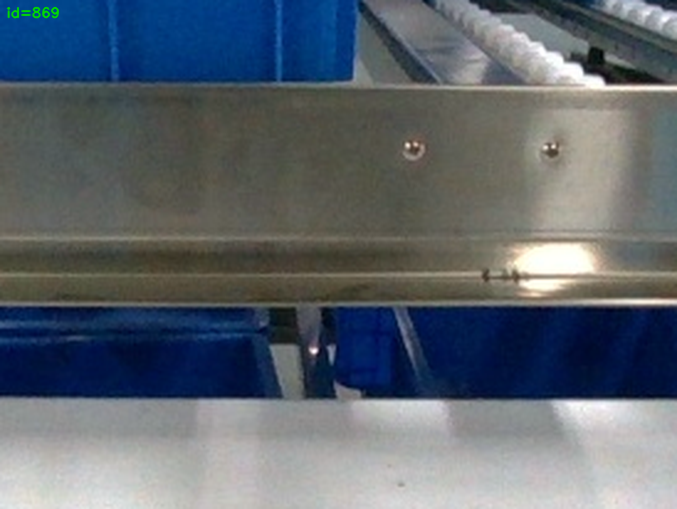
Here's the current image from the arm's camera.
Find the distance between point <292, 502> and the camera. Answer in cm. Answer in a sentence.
Point <292, 502> sits 45.8 cm from the camera.
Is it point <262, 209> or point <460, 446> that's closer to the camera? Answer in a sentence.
In this photo, of point <262, 209> and point <460, 446>, the one closer to the camera is point <262, 209>.
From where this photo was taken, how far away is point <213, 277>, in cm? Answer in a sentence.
From the lens, point <213, 277> is about 44.0 cm away.
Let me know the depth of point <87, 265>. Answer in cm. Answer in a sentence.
Point <87, 265> appears at a camera distance of 43.5 cm.
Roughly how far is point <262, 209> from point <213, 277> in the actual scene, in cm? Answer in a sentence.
The 3D distance between point <262, 209> and point <213, 277> comes to 4.2 cm.
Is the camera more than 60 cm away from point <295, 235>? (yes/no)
No.
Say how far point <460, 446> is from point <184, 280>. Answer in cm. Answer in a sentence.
The real-world distance between point <460, 446> and point <184, 280> is approximately 16.6 cm.
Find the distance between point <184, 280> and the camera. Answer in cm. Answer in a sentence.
The camera sees point <184, 280> at a depth of 43.9 cm.
